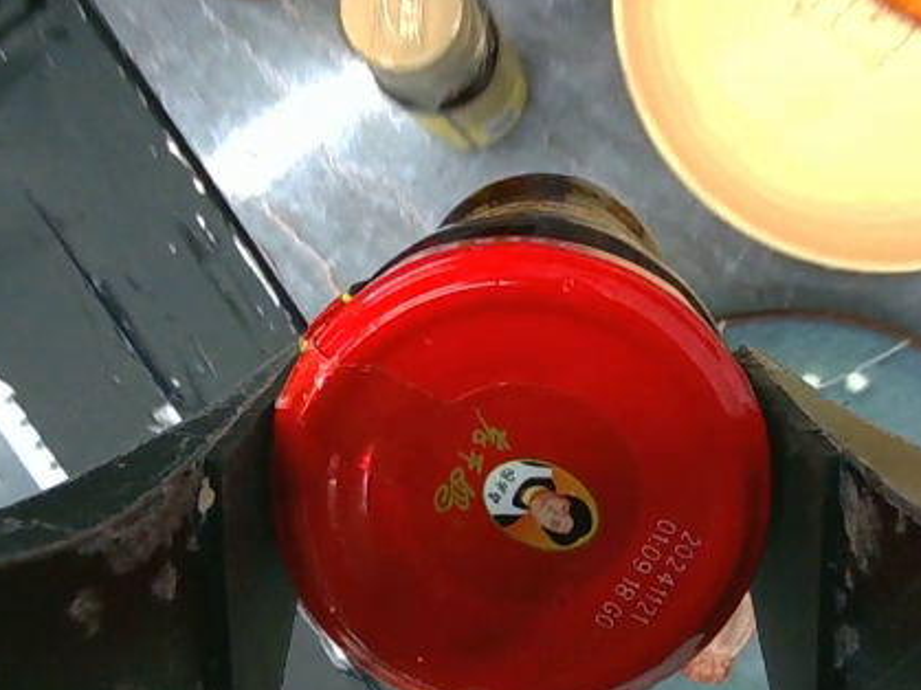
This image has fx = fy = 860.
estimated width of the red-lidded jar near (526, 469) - 7 cm.
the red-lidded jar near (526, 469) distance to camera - 11 cm.
